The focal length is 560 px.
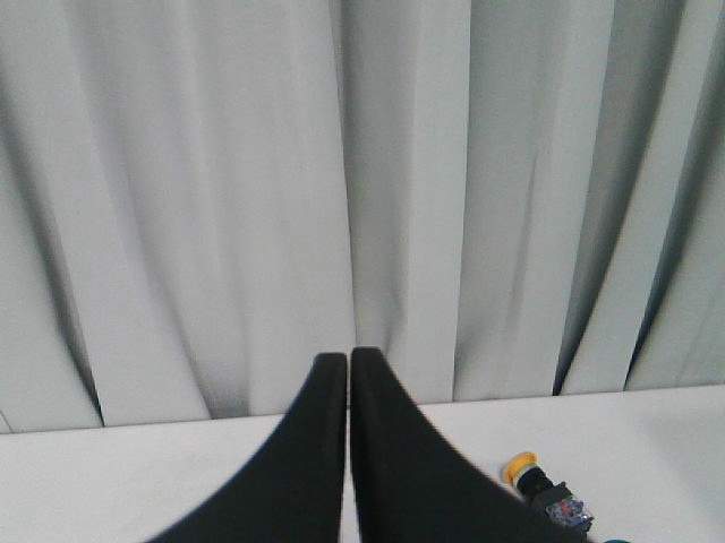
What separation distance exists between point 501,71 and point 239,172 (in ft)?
0.786

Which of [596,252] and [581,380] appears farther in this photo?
[581,380]

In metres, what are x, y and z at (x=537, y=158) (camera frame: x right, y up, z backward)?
(0.156, 0.080, -0.497)

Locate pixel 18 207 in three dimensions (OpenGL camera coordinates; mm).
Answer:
(-305, 37, -502)

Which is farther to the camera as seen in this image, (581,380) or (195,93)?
(581,380)

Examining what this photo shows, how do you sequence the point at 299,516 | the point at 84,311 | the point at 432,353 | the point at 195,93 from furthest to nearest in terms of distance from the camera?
the point at 432,353 → the point at 84,311 → the point at 195,93 → the point at 299,516

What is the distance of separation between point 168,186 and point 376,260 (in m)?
0.208

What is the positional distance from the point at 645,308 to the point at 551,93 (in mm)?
270

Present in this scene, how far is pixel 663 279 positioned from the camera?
596 mm

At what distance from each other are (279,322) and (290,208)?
133 millimetres

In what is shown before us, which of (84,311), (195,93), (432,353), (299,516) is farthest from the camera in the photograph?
(432,353)

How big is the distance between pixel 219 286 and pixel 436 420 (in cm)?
28.3

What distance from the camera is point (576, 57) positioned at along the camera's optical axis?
1.482 ft

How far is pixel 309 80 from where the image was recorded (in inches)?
17.50

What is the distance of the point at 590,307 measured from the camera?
60.3 centimetres

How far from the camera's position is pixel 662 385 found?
2.182ft

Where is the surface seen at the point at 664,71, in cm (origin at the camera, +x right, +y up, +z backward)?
(25.2, 14.8, -47.0)

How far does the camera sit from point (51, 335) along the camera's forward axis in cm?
56.1

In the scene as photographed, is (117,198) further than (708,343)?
No

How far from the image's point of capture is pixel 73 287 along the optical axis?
1.739ft

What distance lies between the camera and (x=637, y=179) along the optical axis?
0.511m

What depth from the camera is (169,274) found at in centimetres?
55.2

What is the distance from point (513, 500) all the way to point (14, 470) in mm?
677
